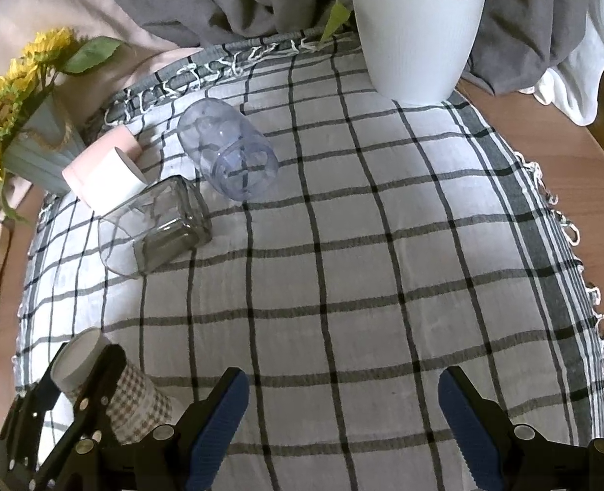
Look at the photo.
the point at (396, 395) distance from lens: 18 cm
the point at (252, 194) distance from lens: 28 cm
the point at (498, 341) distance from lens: 18 cm
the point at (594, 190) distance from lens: 23 cm
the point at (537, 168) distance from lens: 24 cm
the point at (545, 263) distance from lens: 20 cm
